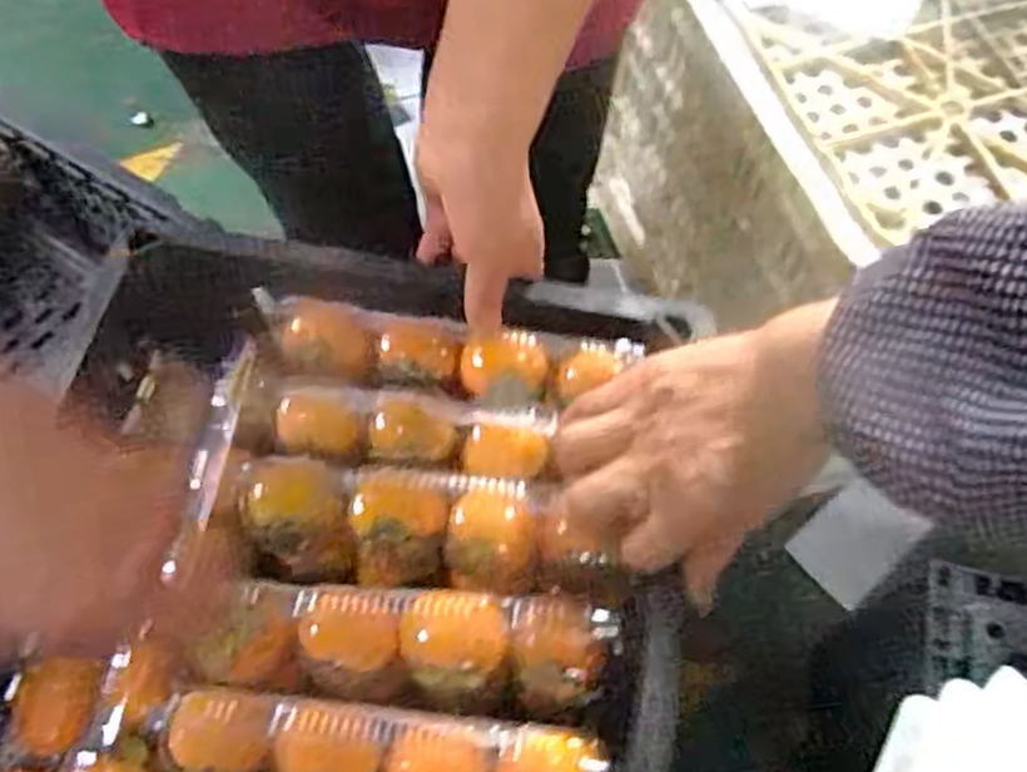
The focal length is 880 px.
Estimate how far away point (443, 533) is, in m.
0.43
